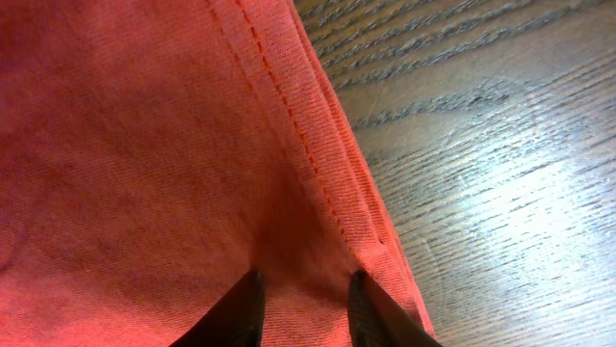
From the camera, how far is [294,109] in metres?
0.078

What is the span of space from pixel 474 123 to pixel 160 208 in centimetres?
8.9

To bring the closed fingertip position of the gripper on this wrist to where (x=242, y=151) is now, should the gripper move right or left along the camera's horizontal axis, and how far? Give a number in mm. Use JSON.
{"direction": "left", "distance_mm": 17}

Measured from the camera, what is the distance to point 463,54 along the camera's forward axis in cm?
7.2

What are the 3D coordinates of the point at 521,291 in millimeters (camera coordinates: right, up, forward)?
(68, -37, 97)

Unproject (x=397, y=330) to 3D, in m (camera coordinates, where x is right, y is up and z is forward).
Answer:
(0.018, -0.030, 0.060)

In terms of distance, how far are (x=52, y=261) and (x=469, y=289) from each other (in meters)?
0.132

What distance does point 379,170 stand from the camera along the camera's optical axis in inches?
3.29

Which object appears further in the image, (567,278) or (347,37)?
(567,278)

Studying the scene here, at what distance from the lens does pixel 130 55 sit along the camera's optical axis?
3.02 inches

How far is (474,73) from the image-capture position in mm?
73

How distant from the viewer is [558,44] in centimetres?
7.0

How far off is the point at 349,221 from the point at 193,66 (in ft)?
0.189

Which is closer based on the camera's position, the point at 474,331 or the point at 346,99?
the point at 346,99

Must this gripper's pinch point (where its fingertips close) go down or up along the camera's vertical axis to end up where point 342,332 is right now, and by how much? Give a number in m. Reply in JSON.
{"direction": "down", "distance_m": 0.018}

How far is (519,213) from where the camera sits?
0.285 feet

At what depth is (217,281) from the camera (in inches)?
3.90

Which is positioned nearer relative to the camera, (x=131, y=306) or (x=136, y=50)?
(x=136, y=50)

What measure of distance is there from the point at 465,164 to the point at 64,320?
13.9 cm

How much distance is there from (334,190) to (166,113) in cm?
4.9

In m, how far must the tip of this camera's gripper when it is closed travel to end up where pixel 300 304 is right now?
0.008

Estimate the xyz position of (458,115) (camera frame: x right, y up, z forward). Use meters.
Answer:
(0.038, 0.014, 0.077)

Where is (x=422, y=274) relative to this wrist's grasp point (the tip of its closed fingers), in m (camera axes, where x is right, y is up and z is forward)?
(0.036, 0.003, 0.001)

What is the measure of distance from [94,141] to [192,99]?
31 mm

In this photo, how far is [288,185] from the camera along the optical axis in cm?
8.7
